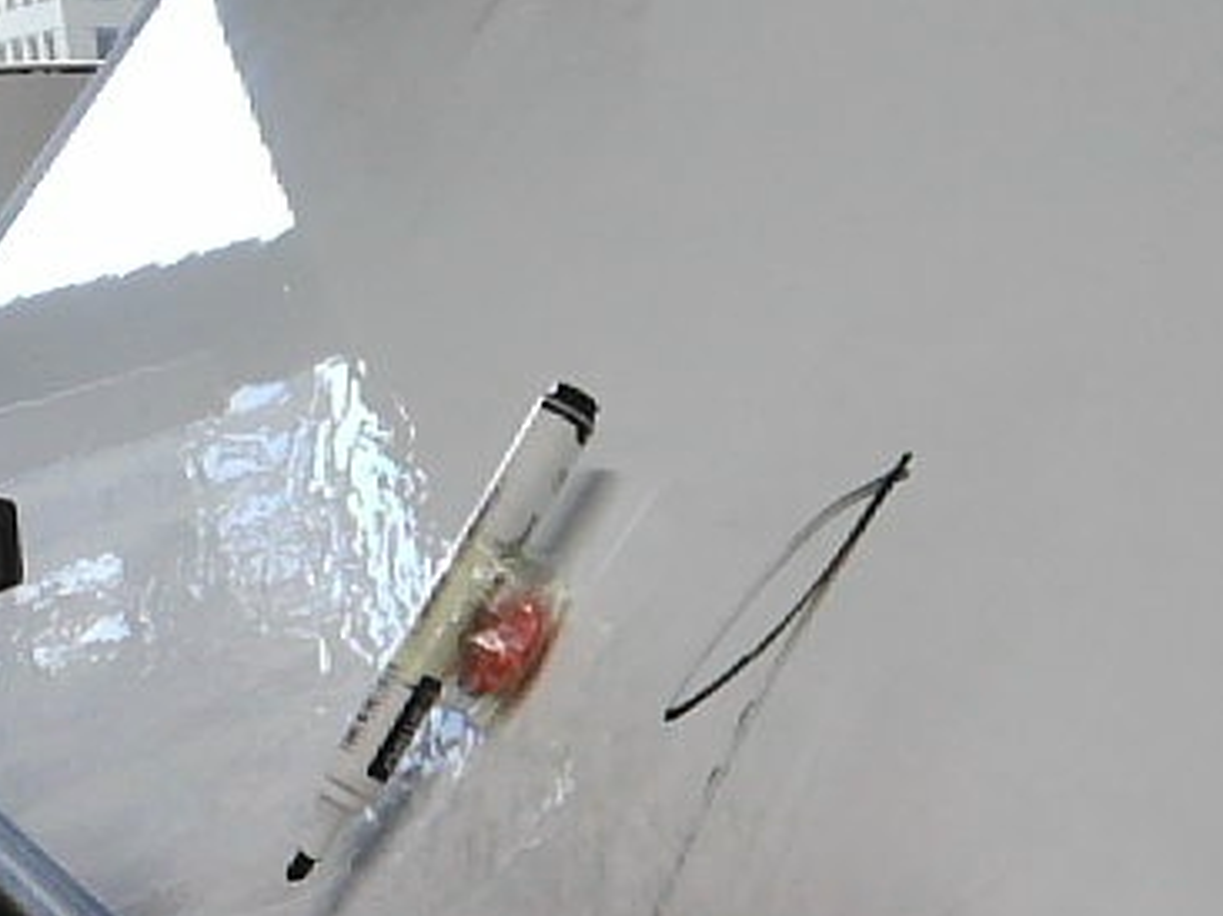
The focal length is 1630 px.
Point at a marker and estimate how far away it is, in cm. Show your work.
Location: (556, 432)
Endpoints: (296, 881), (581, 389)
Span in pixels = sqrt((581 - 296)^2 + (881 - 389)^2) = 569 px
Real span ≈ 14.8 cm
Depth = focal length * real span / span in pixels = 1630 * 14.8 / 569 = 42.4 cm
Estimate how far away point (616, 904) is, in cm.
34.5
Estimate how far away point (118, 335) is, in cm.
71.0
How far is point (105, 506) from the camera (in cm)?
63.8
